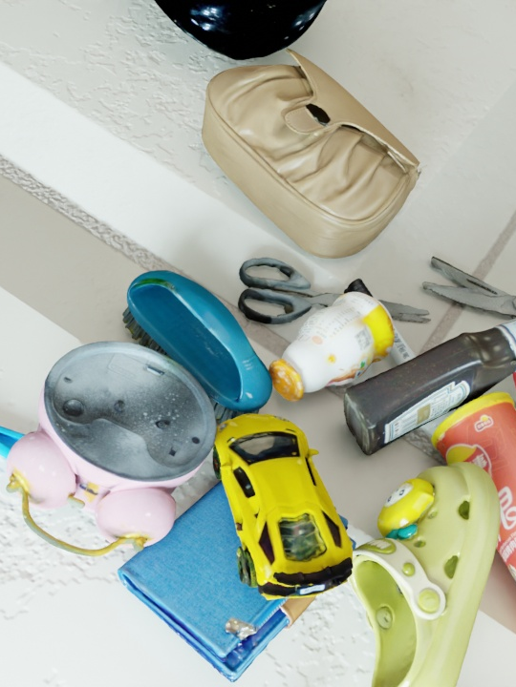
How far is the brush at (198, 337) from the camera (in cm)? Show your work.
Edge pixels: (134, 278), (265, 405)
Physical size across the view ≈ 13.7 cm
Size in pixels = √((265 − 134)² + (405 − 278)²) = 182 px
Focal length ≈ 880 px
Depth = focal length × physical size / size in pixels = 880 × 13.7 / 182 = 66.2 cm
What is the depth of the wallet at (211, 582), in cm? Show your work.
Edge pixels: (145, 547), (249, 667)
Physical size across the view ≈ 10.6 cm
Size in pixels = √((249 − 145)² + (667 − 547)²) = 159 px
Depth = focal length × physical size / size in pixels = 880 × 10.6 / 159 = 58.7 cm
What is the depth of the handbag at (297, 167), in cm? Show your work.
Edge pixels: (219, 72), (380, 233)
Physical size across the view ≈ 20.9 cm
Size in pixels = √((380 − 219)² + (233 − 72)²) = 228 px
Depth = focal length × physical size / size in pixels = 880 × 20.9 / 228 = 80.7 cm
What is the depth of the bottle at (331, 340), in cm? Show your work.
Edge pixels: (273, 388), (387, 311)
Physical size across the view ≈ 10.9 cm
Size in pixels = √((387 − 273)² + (388 − 311)²) = 138 px
Depth = focal length × physical size / size in pixels = 880 × 10.9 / 138 = 69.5 cm
